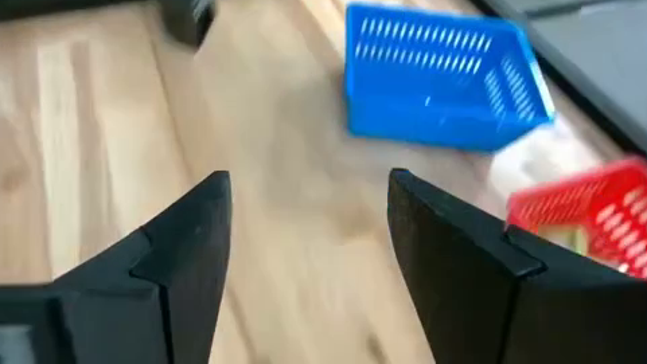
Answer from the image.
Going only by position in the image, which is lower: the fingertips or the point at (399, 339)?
the point at (399, 339)
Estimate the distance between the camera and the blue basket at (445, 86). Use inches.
16.0
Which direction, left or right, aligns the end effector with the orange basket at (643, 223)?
right
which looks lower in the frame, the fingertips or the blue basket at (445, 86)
the fingertips
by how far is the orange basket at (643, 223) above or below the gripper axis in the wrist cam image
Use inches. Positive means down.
4.4
